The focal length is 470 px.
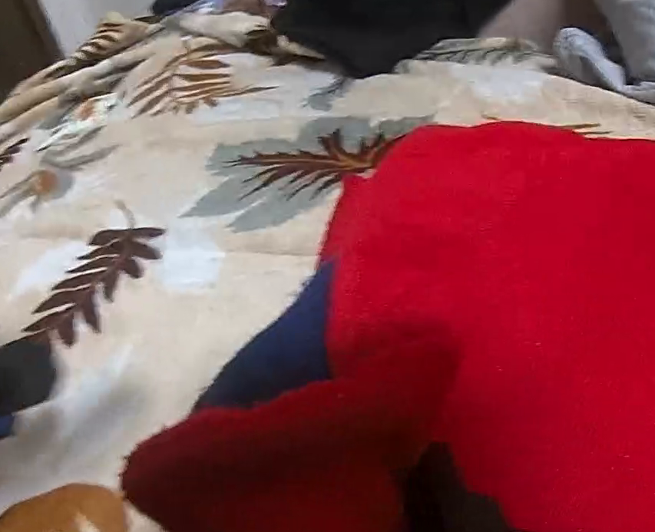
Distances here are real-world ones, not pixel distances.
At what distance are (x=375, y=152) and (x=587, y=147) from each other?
14.7 centimetres

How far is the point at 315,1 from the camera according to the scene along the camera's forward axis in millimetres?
436

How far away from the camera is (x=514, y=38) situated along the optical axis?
1.375ft

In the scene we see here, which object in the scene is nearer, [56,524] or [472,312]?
[472,312]

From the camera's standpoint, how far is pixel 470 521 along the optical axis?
76mm

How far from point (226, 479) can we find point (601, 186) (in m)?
0.162

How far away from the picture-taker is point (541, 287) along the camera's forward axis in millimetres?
133

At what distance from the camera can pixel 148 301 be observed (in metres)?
0.240

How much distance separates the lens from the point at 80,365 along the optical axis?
0.715 feet

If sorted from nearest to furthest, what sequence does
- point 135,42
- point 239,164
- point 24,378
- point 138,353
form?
1. point 24,378
2. point 138,353
3. point 239,164
4. point 135,42

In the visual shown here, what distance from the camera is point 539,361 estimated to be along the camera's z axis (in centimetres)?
11.7

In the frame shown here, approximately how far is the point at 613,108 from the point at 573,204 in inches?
7.92

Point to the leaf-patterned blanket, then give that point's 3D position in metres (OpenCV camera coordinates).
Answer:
[191,222], at (-0.084, -0.028, 0.285)

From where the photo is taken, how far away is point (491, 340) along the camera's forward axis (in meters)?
0.124

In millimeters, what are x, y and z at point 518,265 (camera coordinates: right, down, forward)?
(60, -1, 140)

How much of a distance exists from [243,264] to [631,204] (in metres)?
0.184

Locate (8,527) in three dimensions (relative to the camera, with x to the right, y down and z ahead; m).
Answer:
(-0.147, 0.110, 0.152)

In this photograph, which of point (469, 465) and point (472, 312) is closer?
point (469, 465)
